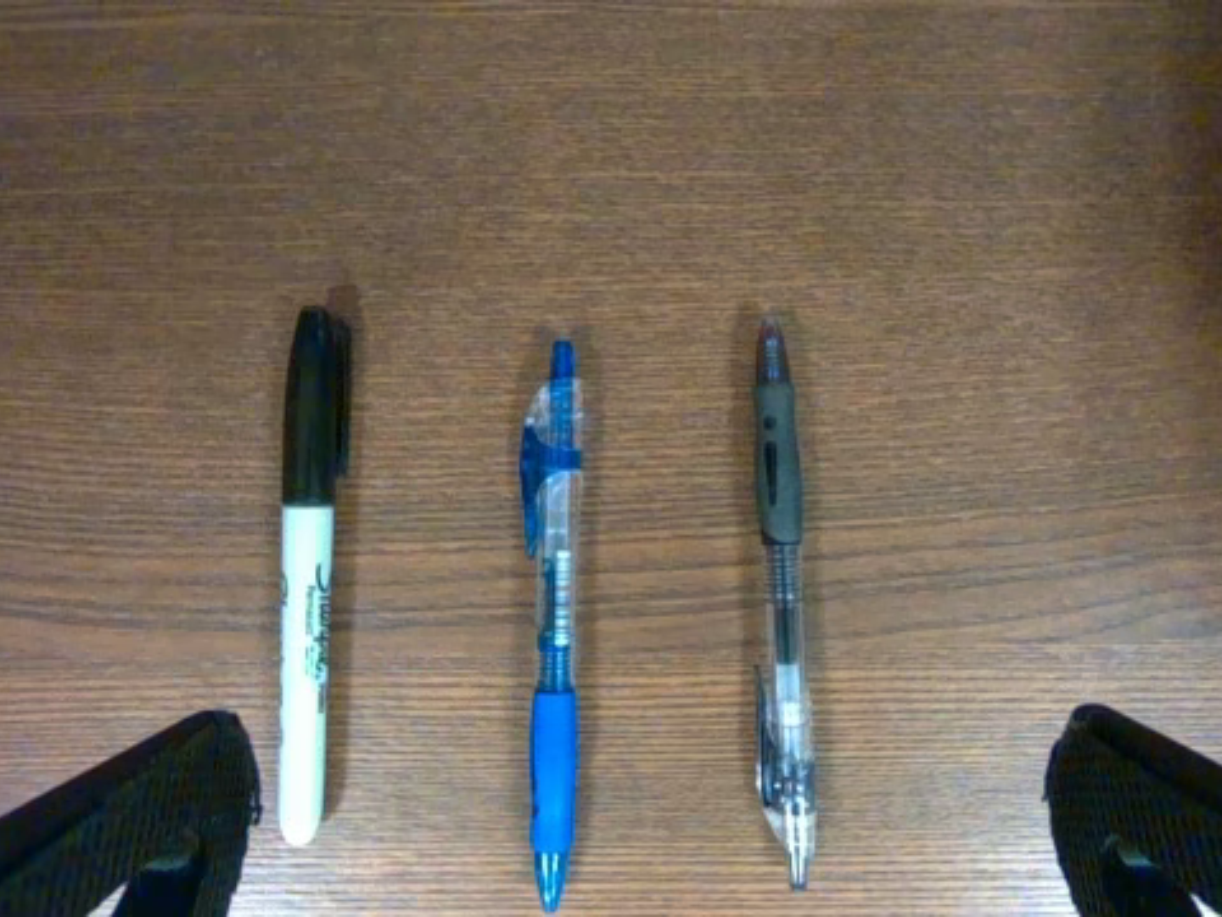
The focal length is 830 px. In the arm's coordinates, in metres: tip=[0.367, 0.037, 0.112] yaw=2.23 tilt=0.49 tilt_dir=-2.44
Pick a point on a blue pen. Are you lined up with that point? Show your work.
Blue pen: at (551, 436)
Spot straight below the gripper: (669, 608)
Gap right in the picture ≈ -0.030 m
Gap up in the picture ≈ 0.043 m
Picture right, in the arm's axes = (cos(yaw), sin(yaw)) = (cos(2.23), sin(2.23)) = (-0.612, 0.790)
Picture up, in the arm's axes = (-sin(yaw), cos(yaw)) = (-0.790, -0.612)
Move = gap right · picture right + gap up · picture up = -0.030 · (-0.612, 0.790) + 0.043 · (-0.790, -0.612) = (-0.016, -0.050) m
Target = tip + move = (0.367, 0.037) + (-0.016, -0.050) = (0.351, -0.013) m
Length of the move = √((-0.016)² + (-0.050)²) = 0.052 m
Lined up (within 0.02 m)? 0.052 ≥ 0.02, so no
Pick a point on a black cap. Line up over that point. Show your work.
Black cap: at (319, 357)
Spot straight below the gripper: (669, 608)
Gap right in the picture ≈ -0.088 m
Gap up in the picture ≈ 0.063 m
Picture right, in the arm's axes = (cos(yaw), sin(yaw)) = (cos(2.23), sin(2.23)) = (-0.612, 0.790)
Picture up, in the arm's axes = (-sin(yaw), cos(yaw)) = (-0.790, -0.612)
Move = gap right · picture right + gap up · picture up = -0.088 · (-0.612, 0.790) + 0.063 · (-0.790, -0.612) = (0.004, -0.108) m
Target = tip + move = (0.367, 0.037) + (0.004, -0.108) = (0.371, -0.071) m
Length of the move = √(0.004² + (-0.108)²) = 0.108 m
Already lined up (within 0.02 m)? 0.108 ≥ 0.02, so no
